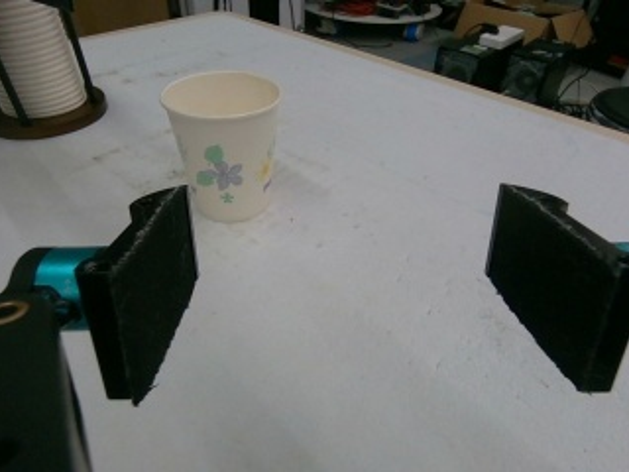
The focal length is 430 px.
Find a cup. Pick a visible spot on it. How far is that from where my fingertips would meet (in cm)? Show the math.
Where the fingertips would meet: at (341, 260), depth ≈ 11.2 cm
Cup: at (221, 103), depth ≈ 28.8 cm
Ahead = object depth − fingertip depth = 28.8 − 11.2 = 17.6 cm
Right of the fingertips ≈ -6.7 cm
Down from the fingertips ≈ -9.6 cm
Distance = √(ahead² + right² + down²) = √(17.6² + (-6.7)² + (-9.6)²) = 21.1 cm
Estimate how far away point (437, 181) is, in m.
0.335
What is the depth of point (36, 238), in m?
0.274
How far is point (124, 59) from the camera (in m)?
0.534
